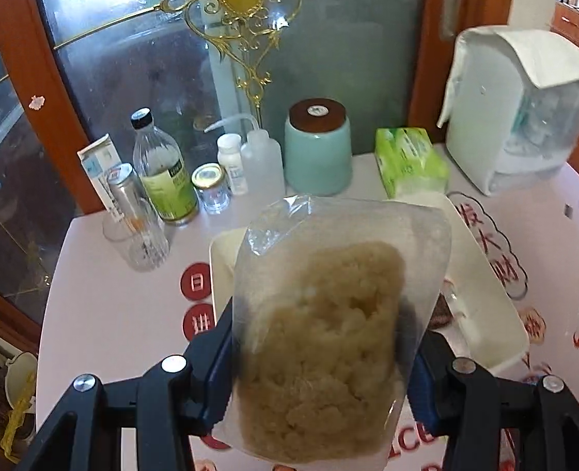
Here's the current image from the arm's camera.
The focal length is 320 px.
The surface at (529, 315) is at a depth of 0.349 m.
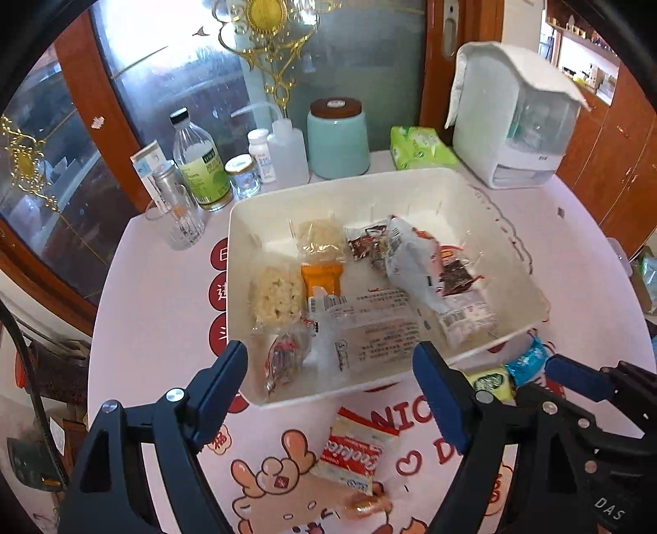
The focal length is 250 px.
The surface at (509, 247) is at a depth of 0.232 m.
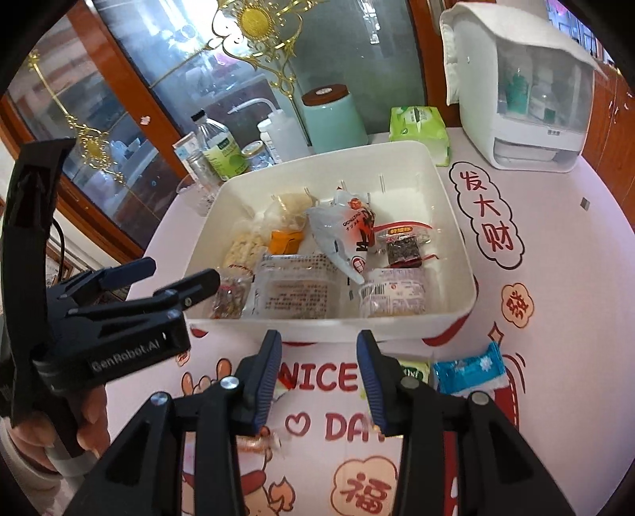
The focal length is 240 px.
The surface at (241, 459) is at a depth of 0.217 m.
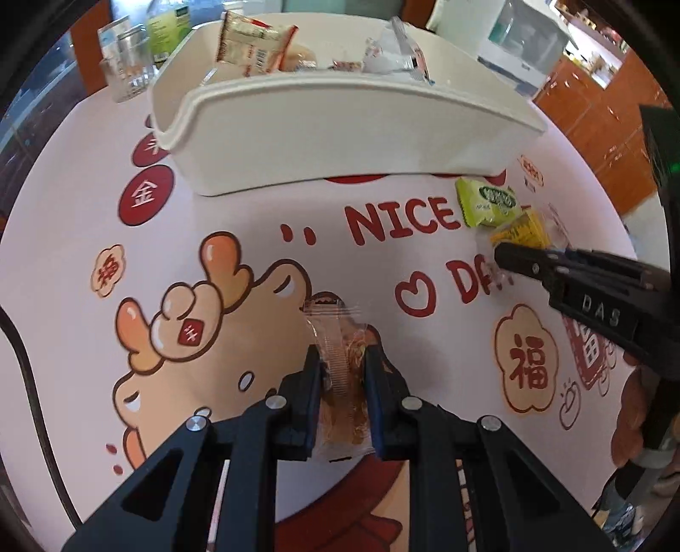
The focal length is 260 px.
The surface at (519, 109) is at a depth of 0.167 m.
